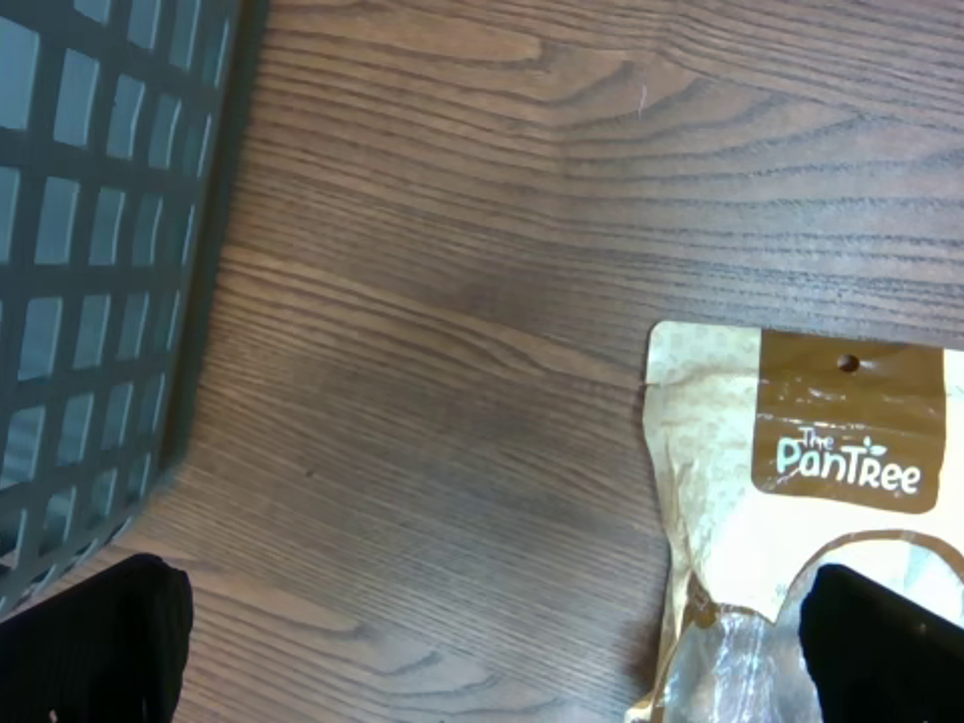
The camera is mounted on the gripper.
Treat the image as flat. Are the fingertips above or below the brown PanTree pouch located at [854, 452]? Below.
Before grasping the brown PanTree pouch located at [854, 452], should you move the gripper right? Yep.
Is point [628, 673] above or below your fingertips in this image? Below.
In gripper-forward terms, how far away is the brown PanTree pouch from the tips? 0.136 meters.
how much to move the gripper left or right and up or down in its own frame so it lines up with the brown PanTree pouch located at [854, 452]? 0.139 meters right / 0.067 meters down.
